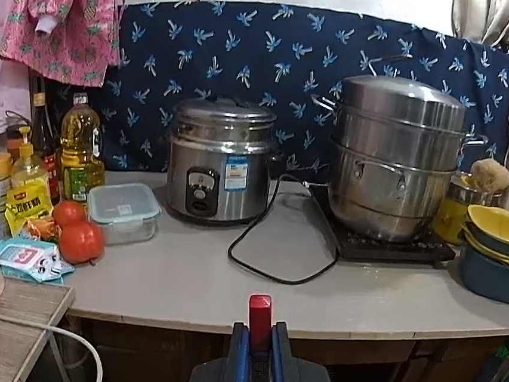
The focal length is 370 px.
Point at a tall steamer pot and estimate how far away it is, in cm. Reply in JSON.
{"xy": [397, 154], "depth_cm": 65.0}
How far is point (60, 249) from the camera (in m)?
0.611
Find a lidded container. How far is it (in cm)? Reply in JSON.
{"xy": [123, 212], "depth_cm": 69.7}
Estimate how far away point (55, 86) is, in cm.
92.0
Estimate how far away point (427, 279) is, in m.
0.720
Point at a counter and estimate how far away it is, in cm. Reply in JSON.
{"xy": [200, 280], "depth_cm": 64.0}
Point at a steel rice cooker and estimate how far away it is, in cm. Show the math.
Position in the image: (221, 160)
Edges: (216, 225), (225, 99)
Apparent span = sqrt((225 - 216)**2 + (225 - 99)**2) = 126 px
Physical span ~ 27.2 cm
Distance = focal length * physical span / apparent span = 370 * 27.2 / 126 = 79.9 cm
